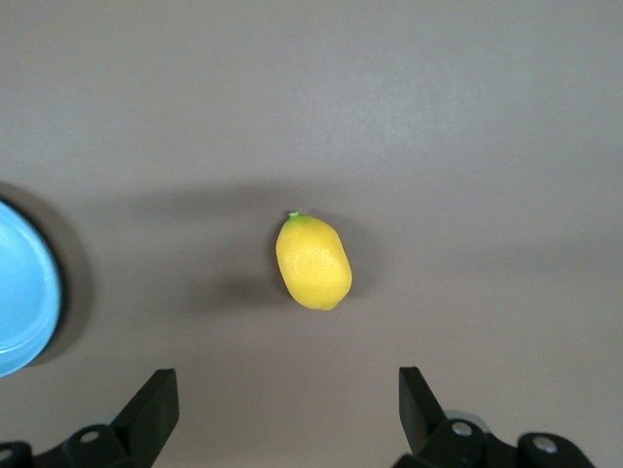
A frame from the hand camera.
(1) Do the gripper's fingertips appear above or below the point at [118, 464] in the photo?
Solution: The gripper's fingertips appear above the point at [118, 464] in the photo.
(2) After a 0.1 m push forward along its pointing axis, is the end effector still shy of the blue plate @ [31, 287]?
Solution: Yes.
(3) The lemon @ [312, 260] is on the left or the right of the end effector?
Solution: Pretty sure it's right.
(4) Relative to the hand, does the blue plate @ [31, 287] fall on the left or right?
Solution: Confirmed: left.
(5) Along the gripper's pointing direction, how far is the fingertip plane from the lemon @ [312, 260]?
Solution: The lemon @ [312, 260]: 0.156 m.
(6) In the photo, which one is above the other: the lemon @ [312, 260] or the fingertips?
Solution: The lemon @ [312, 260] appears above the fingertips in the photo.
